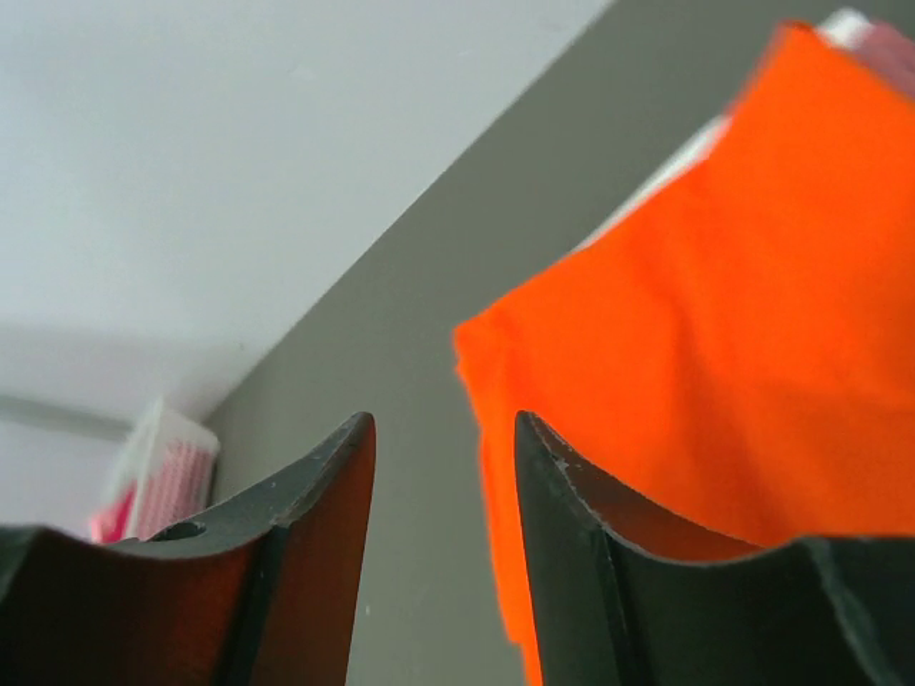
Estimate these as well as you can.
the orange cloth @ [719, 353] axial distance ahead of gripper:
0.063 metres
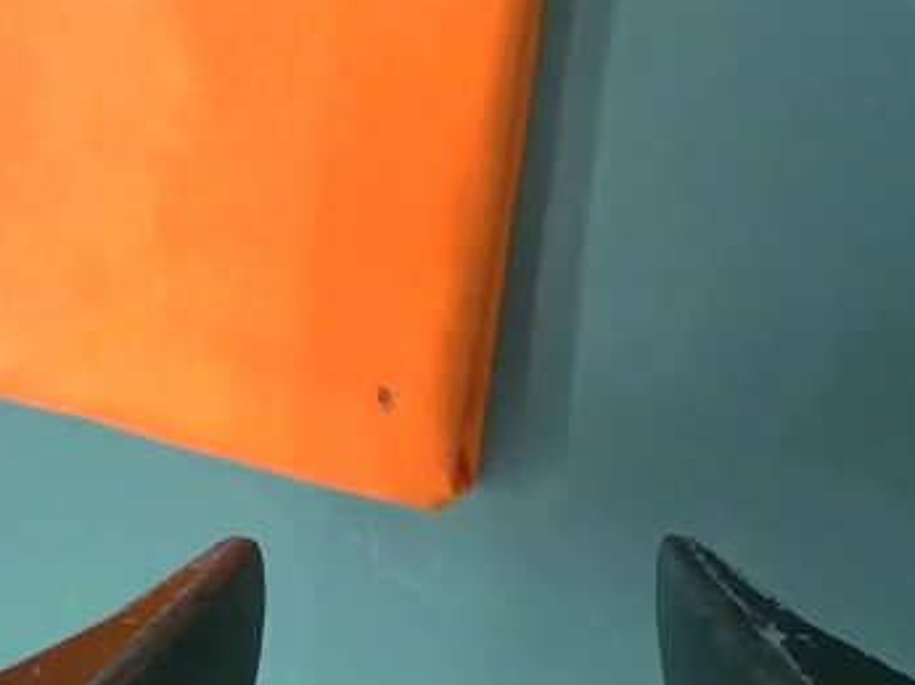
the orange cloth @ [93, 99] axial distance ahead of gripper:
0.080 metres
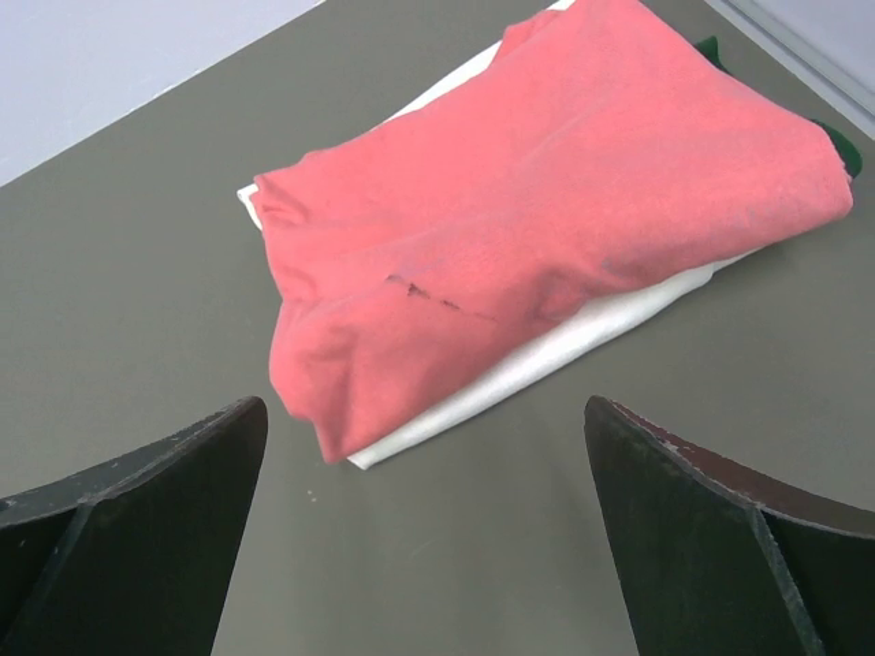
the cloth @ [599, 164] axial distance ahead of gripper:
0.127 metres
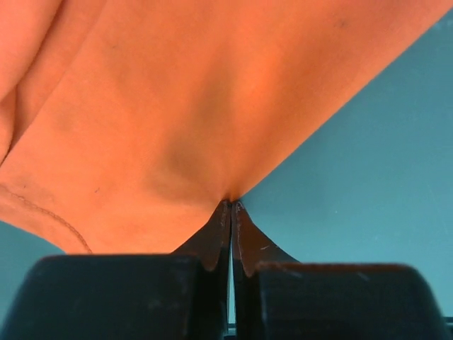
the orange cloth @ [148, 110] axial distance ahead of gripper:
0.017 metres
